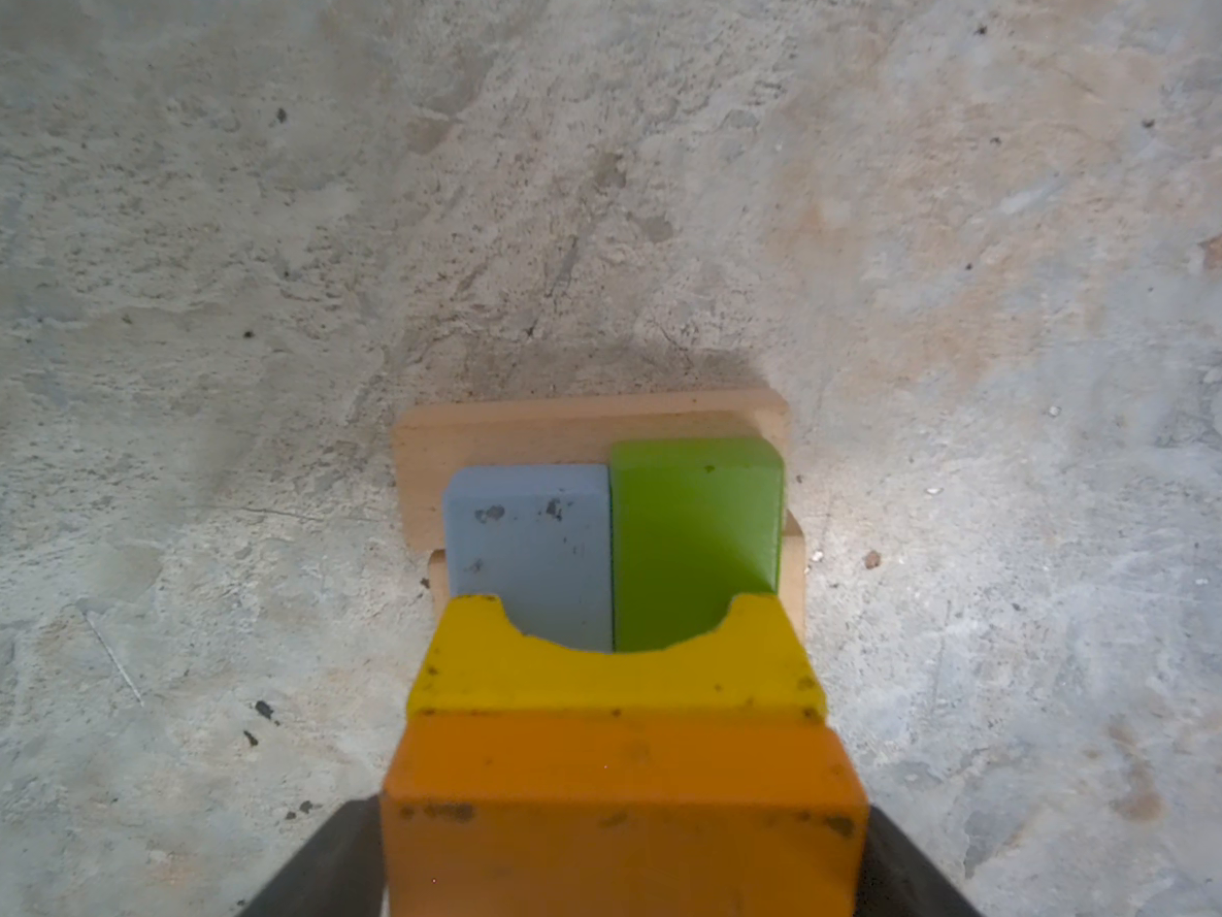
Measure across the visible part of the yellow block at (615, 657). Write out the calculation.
True span ≈ 5.7 cm
Opposite edges: (426, 657), (808, 659)
Span in pixels = √((808 − 426)² + (659 − 657)²) = 382 px
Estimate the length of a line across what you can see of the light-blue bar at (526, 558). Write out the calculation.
True span ≈ 2.9 cm
Opposite edges: (446, 560), (611, 557)
Span in pixels = √((611 − 446)² + (560 − 557)²) = 165 px
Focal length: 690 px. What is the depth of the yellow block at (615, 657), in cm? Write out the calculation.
Depth = focal length × true span ÷ span in pixels = 690 × 5.7 ÷ 382 = 10.3 cm
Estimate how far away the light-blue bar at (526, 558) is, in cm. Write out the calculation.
Depth = focal length × true span ÷ span in pixels = 690 × 2.9 ÷ 165 = 12.1 cm
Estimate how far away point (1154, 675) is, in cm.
16.1
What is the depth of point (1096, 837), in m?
0.173
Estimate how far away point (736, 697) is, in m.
0.095
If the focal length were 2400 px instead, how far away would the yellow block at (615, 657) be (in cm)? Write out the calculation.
Depth = focal length × true span ÷ span in pixels = 2400 × 5.7 ÷ 382 = 35.8 cm
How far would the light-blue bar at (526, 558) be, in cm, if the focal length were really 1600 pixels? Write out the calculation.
Depth = focal length × true span ÷ span in pixels = 1600 × 2.9 ÷ 165 = 28.1 cm
